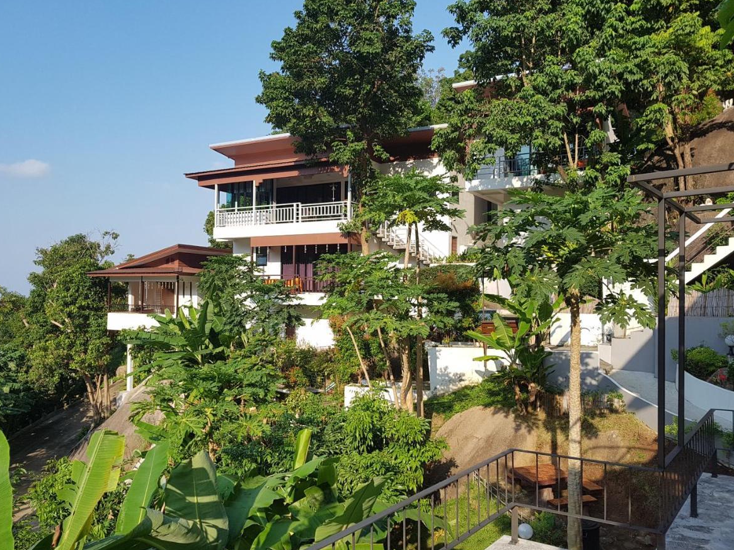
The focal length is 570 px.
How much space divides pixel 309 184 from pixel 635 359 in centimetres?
1542

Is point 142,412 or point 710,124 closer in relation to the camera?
point 142,412

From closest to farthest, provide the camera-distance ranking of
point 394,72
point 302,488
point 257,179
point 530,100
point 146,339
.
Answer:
point 302,488 < point 146,339 < point 530,100 < point 394,72 < point 257,179

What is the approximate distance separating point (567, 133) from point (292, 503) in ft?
48.1

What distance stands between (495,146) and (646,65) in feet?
14.5

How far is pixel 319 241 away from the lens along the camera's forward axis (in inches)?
879

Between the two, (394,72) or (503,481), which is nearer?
(503,481)

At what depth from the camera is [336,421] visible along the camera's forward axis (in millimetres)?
11413

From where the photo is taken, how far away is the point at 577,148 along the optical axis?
16959mm

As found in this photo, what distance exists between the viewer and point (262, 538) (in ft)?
16.0

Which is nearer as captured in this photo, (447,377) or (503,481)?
(503,481)

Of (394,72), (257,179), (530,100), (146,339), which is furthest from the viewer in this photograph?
(257,179)

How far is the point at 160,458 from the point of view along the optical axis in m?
4.36

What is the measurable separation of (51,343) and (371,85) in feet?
59.5

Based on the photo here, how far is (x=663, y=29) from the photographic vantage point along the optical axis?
18184 millimetres

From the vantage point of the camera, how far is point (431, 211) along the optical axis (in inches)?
543

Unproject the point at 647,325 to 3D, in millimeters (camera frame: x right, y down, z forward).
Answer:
(3728, 674, 7586)

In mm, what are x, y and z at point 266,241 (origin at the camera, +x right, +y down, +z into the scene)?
(-4145, -1364, 23695)

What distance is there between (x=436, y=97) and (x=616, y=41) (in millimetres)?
31215

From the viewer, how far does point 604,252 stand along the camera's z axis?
25.1ft

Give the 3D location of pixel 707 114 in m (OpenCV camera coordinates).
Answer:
(13.04, -6.13, 22.00)

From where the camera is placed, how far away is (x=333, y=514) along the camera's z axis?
18.7 ft

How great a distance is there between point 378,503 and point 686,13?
61.2 feet
